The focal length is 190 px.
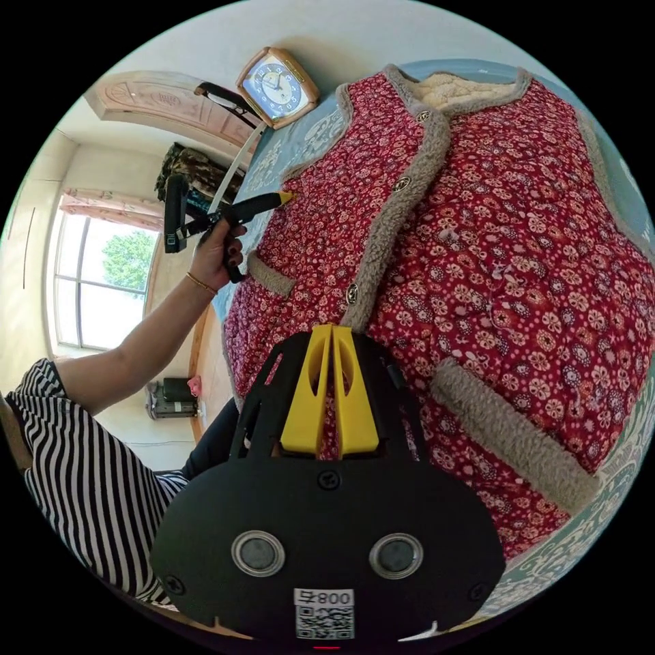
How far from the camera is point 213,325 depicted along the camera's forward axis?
2.166m

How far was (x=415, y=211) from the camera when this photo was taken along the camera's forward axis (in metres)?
0.126

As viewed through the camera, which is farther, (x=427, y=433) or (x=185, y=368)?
(x=185, y=368)

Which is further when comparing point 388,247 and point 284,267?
point 284,267

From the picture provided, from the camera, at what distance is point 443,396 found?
0.093m

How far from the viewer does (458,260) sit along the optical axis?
0.101 meters

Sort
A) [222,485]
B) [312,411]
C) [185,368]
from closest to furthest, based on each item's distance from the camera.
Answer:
[222,485], [312,411], [185,368]

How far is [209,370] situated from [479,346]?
266.1cm

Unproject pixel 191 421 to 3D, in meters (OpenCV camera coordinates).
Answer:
(-2.251, 1.451, 2.455)

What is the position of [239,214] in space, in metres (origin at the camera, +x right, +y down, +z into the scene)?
(-0.125, -0.163, 0.220)

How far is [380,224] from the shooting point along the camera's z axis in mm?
127

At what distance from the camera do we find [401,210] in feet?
0.389

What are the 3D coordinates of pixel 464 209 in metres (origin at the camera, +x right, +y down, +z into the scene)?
(0.095, -0.086, 0.099)

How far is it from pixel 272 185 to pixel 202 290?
33.9cm

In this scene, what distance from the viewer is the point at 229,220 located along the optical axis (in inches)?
8.51

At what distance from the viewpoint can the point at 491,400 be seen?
0.232 feet

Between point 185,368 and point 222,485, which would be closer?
point 222,485

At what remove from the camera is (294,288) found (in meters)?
0.207

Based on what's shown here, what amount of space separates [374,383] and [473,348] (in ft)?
0.215

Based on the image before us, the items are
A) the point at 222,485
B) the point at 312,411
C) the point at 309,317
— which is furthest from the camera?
the point at 309,317

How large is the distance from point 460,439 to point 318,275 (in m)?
0.177

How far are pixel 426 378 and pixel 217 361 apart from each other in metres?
2.348

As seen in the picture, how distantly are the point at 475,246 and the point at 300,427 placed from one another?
141mm
